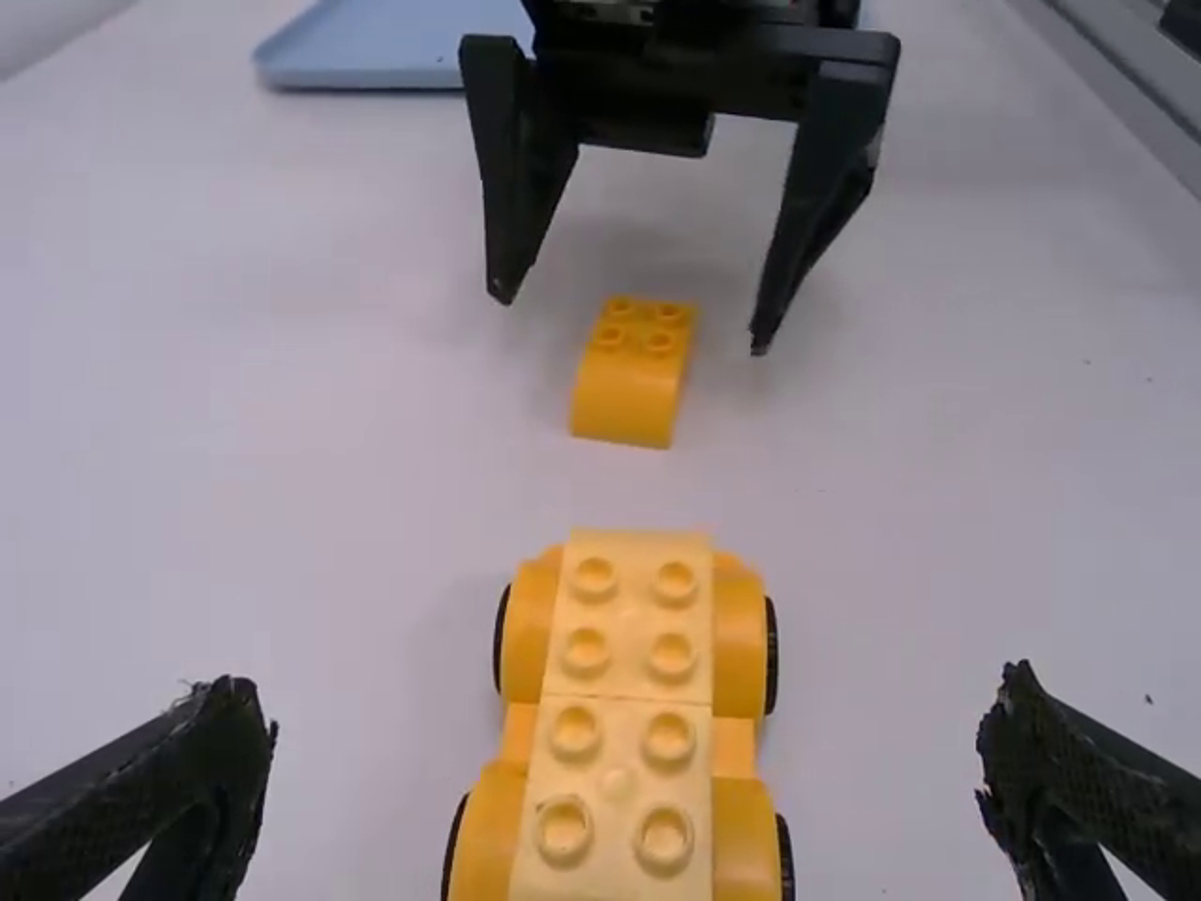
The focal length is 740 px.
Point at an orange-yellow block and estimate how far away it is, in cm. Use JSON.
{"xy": [640, 342], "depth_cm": 22.9}
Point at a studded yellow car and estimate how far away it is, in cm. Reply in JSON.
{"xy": [635, 667], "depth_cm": 13.9}
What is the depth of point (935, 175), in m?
0.342
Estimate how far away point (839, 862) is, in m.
0.149
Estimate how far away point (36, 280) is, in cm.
30.7
